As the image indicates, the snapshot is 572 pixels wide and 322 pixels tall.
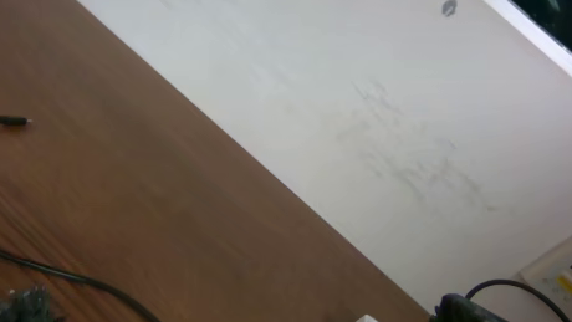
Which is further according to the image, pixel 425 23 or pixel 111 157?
pixel 425 23

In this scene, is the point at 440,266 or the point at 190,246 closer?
the point at 190,246

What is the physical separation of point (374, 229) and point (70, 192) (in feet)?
1.504

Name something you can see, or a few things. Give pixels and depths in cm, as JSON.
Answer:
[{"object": "white wall", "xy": [373, 102], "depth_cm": 59.0}]

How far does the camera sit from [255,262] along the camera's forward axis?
43.7 centimetres

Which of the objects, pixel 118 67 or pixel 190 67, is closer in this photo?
pixel 118 67

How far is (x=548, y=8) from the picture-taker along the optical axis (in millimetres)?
531

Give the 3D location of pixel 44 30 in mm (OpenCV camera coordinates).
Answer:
(-313, -170, 492)

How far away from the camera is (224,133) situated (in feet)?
2.104

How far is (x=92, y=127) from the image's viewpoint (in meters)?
0.413

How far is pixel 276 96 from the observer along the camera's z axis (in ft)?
2.010

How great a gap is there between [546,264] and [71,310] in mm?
615

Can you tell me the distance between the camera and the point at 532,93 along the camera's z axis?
552mm

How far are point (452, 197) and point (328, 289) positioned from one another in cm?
23.7

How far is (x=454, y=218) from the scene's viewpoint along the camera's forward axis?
0.616 meters

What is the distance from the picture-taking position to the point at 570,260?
23.33 inches

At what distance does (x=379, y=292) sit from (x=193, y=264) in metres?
0.331

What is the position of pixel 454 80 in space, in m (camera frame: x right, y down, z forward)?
(0.224, -0.108, 0.564)
